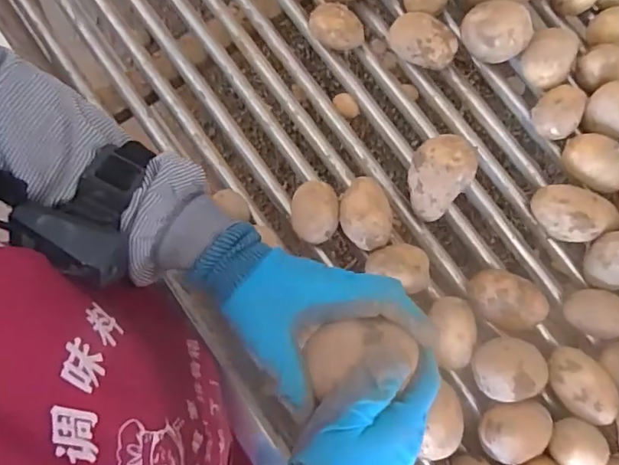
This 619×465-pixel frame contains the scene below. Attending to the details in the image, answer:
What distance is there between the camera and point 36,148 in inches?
13.69

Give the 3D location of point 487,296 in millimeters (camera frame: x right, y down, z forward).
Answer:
(173, 62, 488)

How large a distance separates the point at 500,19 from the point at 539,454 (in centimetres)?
42.3

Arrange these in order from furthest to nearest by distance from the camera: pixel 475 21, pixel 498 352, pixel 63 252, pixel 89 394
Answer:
1. pixel 475 21
2. pixel 498 352
3. pixel 63 252
4. pixel 89 394

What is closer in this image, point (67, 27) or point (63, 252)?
point (63, 252)

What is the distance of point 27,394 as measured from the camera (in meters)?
0.258

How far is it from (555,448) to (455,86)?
0.384m

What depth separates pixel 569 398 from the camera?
1.526 feet

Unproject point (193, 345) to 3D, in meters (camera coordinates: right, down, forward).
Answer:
(-0.087, 0.086, 0.410)

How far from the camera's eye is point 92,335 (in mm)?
313

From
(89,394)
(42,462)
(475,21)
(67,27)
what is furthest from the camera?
(67,27)

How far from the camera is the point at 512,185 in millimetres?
539

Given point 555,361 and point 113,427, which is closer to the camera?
point 113,427

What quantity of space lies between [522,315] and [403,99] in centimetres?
27.0

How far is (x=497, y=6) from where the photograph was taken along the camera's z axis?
1.691 feet

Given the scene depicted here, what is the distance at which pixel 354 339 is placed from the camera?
1.094 ft

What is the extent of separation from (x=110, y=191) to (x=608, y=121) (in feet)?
1.511

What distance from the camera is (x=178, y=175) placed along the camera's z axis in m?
0.361

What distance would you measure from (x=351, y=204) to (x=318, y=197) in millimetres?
36

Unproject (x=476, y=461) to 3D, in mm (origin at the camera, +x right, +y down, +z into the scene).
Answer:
(156, 213, 476)

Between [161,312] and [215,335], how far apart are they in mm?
100

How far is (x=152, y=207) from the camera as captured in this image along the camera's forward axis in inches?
13.75

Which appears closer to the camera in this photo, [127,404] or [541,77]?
[127,404]
